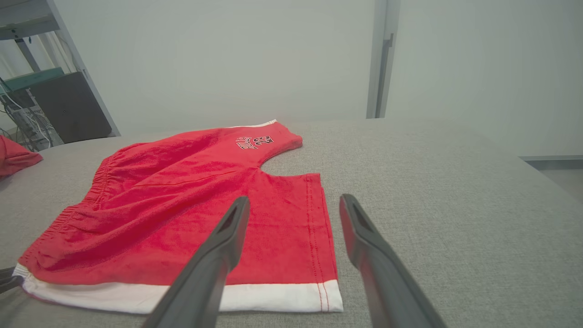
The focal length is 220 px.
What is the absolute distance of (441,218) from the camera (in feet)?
0.739

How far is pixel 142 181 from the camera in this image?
0.274m

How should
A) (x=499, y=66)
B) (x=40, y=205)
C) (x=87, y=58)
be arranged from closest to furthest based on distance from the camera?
(x=40, y=205) → (x=499, y=66) → (x=87, y=58)

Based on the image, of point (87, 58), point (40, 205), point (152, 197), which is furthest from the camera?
point (87, 58)

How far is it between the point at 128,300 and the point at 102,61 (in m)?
0.875

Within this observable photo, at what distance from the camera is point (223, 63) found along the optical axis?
27.42 inches

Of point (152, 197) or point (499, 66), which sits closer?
point (152, 197)

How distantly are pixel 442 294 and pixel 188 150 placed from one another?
1.178ft

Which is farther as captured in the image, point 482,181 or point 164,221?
point 482,181

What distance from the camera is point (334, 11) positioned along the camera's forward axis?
1.964 feet

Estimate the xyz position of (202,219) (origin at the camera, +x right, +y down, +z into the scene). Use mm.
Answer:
(-97, 39, 242)

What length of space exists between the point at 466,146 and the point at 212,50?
0.701 m

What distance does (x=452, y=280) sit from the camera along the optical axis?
0.177 m

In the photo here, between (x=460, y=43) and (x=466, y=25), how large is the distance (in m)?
0.045

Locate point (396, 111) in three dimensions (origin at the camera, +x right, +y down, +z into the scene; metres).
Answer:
(0.345, -0.237, 0.743)

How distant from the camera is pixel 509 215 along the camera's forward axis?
0.222 meters

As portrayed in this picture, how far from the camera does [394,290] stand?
6.3 cm

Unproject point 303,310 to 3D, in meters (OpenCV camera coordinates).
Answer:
(0.008, 0.095, 0.169)

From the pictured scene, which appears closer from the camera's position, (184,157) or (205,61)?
(184,157)

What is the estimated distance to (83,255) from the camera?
0.660 feet

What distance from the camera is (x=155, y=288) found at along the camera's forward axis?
7.56 inches

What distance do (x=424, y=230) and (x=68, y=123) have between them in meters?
1.869

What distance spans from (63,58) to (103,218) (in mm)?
3336
